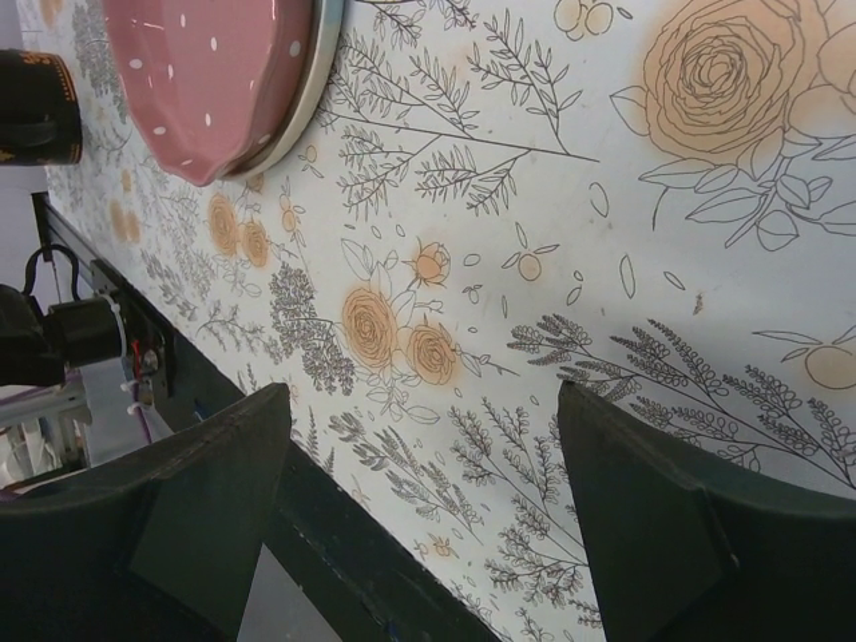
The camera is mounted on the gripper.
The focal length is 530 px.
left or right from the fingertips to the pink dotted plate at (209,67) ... Left
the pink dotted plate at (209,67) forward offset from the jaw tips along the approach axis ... 18.9 cm
